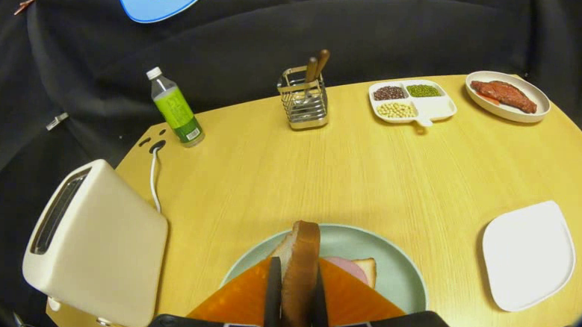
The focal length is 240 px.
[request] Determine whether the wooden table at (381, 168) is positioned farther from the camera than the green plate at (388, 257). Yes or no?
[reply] yes
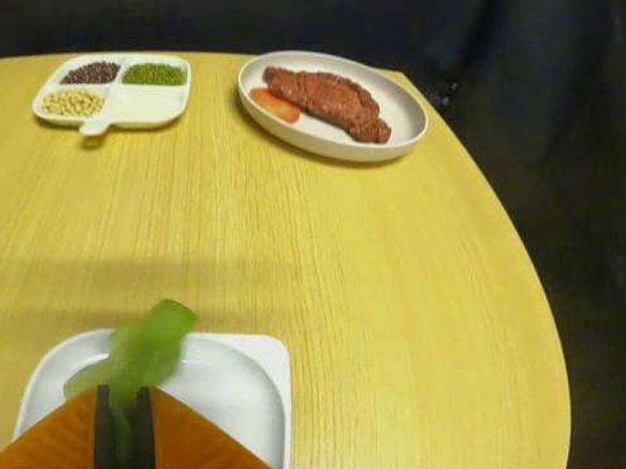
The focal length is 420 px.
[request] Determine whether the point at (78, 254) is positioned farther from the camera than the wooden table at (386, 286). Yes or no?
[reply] no
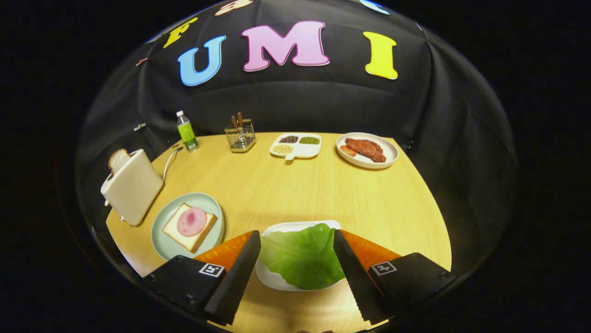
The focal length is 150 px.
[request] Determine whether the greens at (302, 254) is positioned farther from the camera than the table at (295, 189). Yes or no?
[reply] no
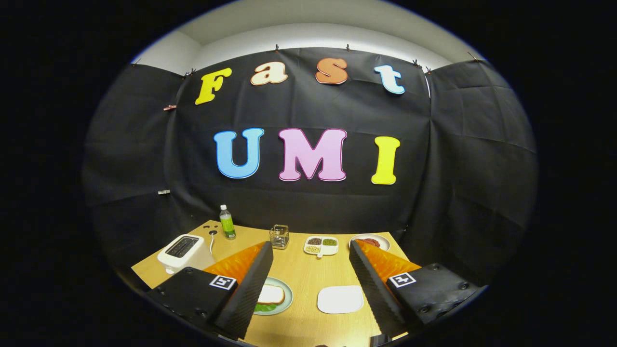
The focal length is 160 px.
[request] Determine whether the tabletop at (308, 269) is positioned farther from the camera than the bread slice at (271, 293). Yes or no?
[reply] yes
